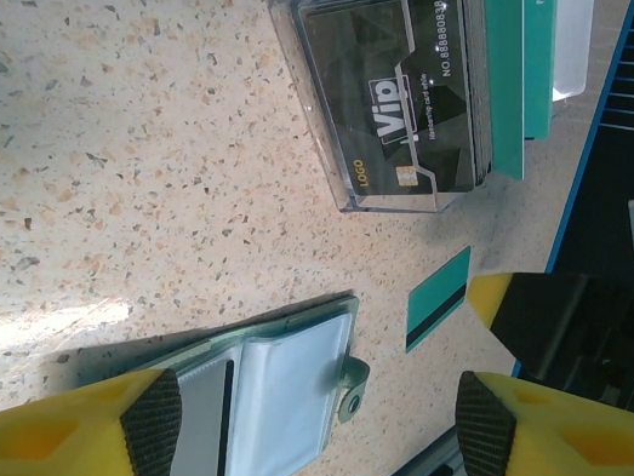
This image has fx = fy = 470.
### Which of pixel (303, 348) or pixel (372, 321) is the shorter distance from the camera?
Pixel (303, 348).

### I need the actual distance from pixel (529, 63) to pixel (303, 348), not the on-screen one.
163 millimeters.

### which of pixel (347, 425) and pixel (264, 367) does the camera see from farther away
Pixel (347, 425).

### Please report the distance between the lens and pixel (0, 158).
121 millimeters.

### Give me the depth of pixel (360, 190).
215 millimeters.

### I want to know how far pixel (529, 63) is from the camera.
196 millimeters.

